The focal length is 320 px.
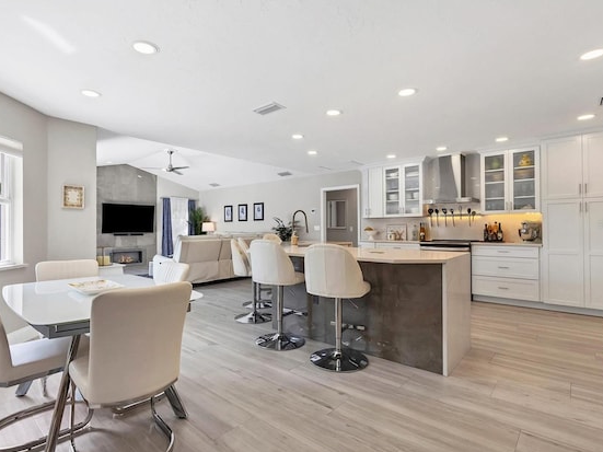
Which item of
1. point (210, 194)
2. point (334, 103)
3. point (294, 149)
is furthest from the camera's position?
point (210, 194)

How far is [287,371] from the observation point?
8.68 feet

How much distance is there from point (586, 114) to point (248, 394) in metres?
4.60

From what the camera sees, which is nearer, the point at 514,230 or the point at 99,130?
the point at 99,130

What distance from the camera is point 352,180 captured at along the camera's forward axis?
24.2ft

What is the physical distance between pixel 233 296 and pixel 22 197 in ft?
10.4

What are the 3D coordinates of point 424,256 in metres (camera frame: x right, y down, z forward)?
(1.03, 0.26, 2.80)

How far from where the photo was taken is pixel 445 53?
2356 mm

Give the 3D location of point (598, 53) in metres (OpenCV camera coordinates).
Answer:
(2.13, -1.25, 2.44)

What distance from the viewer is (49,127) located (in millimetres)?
3616

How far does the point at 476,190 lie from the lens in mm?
5665

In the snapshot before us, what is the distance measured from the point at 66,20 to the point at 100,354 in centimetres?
192

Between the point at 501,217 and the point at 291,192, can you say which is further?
the point at 291,192

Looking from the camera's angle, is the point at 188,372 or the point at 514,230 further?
the point at 514,230

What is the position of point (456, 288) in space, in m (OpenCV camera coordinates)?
(1.32, 0.53, 2.83)

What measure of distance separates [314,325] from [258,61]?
2.50 meters

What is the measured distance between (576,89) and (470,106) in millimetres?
843

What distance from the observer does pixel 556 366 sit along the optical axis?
9.23 ft

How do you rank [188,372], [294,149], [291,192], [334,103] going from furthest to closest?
[291,192]
[294,149]
[334,103]
[188,372]

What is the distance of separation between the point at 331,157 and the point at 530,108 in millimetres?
3025

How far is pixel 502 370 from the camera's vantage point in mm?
2708

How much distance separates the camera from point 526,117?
3.84 m

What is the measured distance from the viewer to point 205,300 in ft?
16.8
